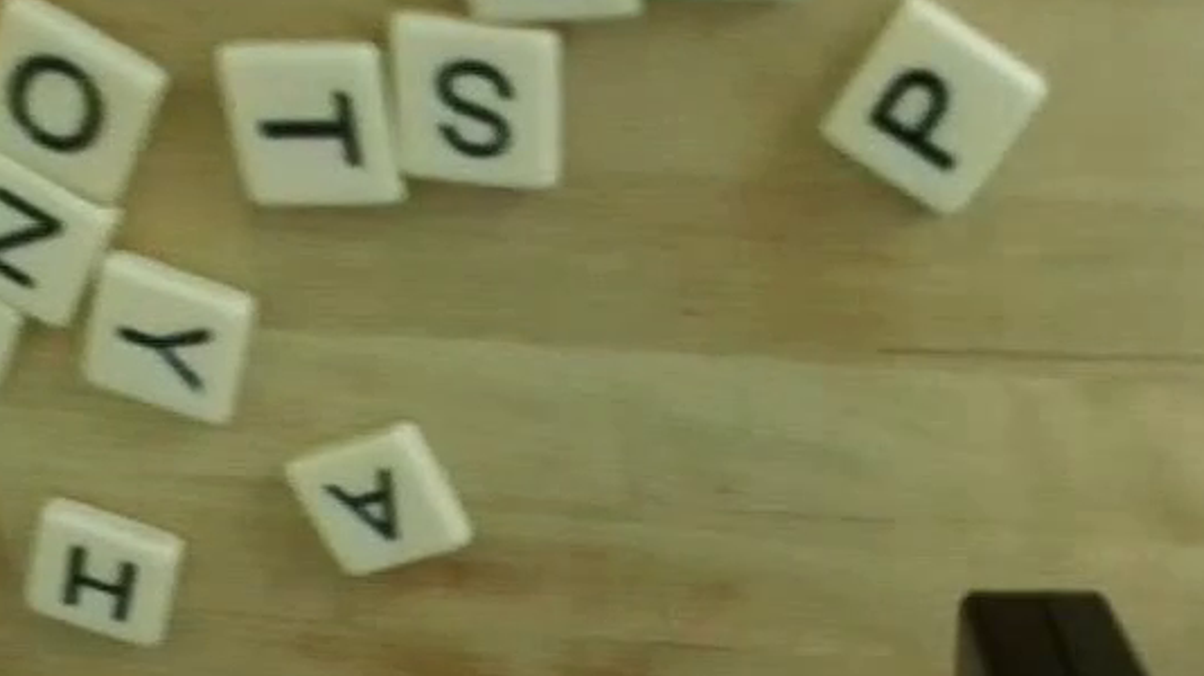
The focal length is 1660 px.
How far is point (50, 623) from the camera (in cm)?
24.2
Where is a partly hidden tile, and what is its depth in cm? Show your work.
Pixel: (479, 75)
Edges: (395, 100), (560, 100)
Size in pixels = 560 − 395 = 165 px
True size ≈ 1.9 cm
Depth = focal length × true size / size in pixels = 1660 × 1.9 / 165 = 19.1 cm
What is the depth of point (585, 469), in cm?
22.0
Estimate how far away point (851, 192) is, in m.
0.20
